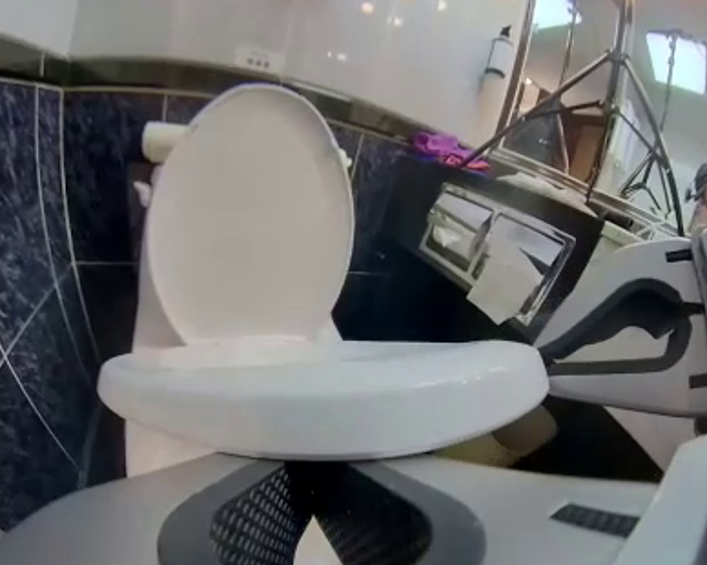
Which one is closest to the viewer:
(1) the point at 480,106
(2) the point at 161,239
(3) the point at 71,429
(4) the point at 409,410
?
(4) the point at 409,410

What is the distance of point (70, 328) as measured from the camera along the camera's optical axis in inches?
17.66

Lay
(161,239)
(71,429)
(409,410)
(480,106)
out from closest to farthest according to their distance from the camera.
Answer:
(409,410), (161,239), (71,429), (480,106)

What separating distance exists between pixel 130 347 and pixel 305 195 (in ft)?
2.307

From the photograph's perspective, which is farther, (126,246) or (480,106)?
(480,106)

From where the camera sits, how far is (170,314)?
0.388 meters

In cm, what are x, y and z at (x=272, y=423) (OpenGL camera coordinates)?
(-2.5, -4.5, -7.8)

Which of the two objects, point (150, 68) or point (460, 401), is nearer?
point (460, 401)

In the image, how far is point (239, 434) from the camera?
3.08 inches

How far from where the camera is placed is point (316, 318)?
1.758ft

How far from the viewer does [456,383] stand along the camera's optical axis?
0.078 metres

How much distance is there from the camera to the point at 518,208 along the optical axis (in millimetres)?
464

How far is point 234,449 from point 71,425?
0.743m

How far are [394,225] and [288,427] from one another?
0.735 metres

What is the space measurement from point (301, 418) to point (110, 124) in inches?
26.90

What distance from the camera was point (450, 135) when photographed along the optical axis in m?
0.773

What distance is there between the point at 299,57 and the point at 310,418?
2.278 feet

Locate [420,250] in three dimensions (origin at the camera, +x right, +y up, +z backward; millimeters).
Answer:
(165, 79, -682)

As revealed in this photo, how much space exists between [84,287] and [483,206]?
0.960m

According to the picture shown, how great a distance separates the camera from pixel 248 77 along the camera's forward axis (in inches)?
18.99

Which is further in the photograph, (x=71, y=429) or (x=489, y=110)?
(x=489, y=110)

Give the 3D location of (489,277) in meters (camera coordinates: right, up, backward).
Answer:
(0.260, 0.010, -0.513)

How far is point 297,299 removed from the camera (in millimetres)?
508
